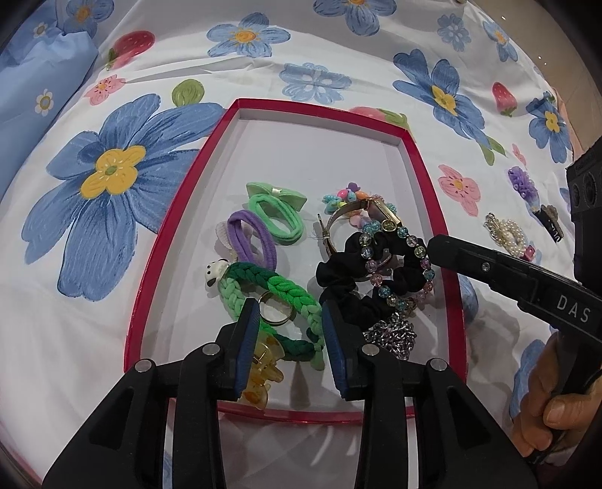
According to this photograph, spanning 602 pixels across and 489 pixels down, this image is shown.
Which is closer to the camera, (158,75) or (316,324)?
(316,324)

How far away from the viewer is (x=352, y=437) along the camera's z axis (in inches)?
3.84

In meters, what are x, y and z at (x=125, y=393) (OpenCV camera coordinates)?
(-0.055, 0.049, 0.051)

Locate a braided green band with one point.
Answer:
[286,297]

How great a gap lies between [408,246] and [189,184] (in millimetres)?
170

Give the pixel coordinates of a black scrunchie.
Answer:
(361, 278)

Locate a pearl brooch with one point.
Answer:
(506, 233)

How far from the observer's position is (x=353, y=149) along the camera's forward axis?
238mm

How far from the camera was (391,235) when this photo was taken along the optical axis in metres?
0.152

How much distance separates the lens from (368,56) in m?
0.325

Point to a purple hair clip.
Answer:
(523,184)

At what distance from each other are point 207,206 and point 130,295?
93 mm

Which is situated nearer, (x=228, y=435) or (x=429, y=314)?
(x=228, y=435)

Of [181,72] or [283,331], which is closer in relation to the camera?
[283,331]

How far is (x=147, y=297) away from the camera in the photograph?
12.4 centimetres

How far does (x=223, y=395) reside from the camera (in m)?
0.065

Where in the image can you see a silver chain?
(395, 333)

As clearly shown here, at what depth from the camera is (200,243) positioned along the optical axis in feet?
0.535

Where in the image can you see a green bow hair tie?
(277, 211)

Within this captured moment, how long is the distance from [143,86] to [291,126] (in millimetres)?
261

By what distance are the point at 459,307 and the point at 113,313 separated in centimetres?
24.9

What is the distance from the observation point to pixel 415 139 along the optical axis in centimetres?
26.7

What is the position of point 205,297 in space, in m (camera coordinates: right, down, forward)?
(-0.057, 0.033, 0.145)
